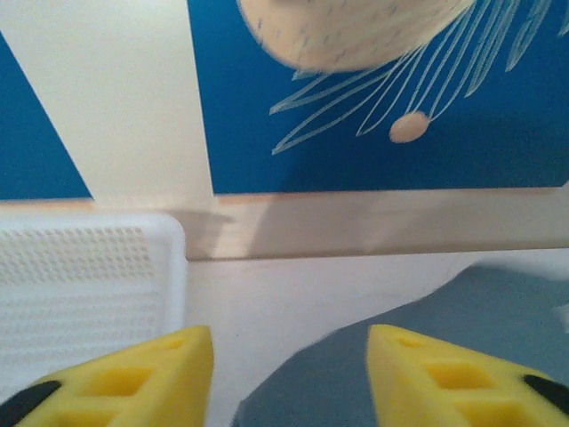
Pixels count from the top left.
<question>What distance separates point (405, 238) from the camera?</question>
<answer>476 mm, roughly.</answer>
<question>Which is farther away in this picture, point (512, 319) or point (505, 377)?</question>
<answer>Point (512, 319) is more distant.</answer>
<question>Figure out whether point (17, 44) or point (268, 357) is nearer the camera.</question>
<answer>It looks like point (17, 44) is nearer.</answer>
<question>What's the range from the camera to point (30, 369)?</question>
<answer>About 364 mm from the camera.</answer>
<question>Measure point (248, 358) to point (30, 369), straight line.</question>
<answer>It's about 228 mm.</answer>
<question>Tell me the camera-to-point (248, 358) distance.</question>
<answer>391 mm, roughly.</answer>
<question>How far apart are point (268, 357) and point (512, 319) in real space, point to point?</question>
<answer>The distance is about 314 mm.</answer>
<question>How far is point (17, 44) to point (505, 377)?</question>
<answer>Straight line: 315 mm.</answer>
